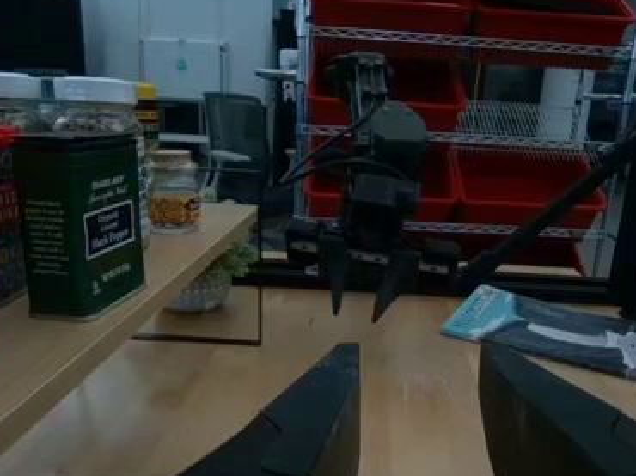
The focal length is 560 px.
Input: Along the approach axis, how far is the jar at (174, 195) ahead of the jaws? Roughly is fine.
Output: 30 centimetres.
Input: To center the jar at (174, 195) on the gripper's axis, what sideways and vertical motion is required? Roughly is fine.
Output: Left by 16 centimetres / down by 3 centimetres.
